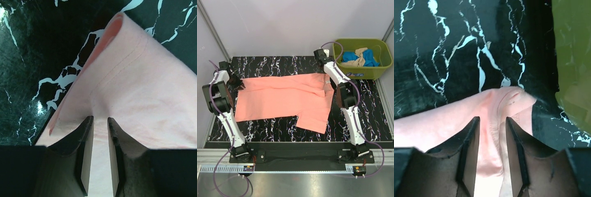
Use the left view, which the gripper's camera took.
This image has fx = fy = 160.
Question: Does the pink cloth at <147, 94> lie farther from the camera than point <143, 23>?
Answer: yep

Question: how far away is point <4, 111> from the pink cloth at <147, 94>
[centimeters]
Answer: around 12.6 cm

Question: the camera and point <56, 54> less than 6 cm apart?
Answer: nope

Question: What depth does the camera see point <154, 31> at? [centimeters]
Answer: around 13.0 cm

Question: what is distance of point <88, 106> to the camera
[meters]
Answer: around 0.144 m

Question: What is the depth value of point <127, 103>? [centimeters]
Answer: around 15.4 cm

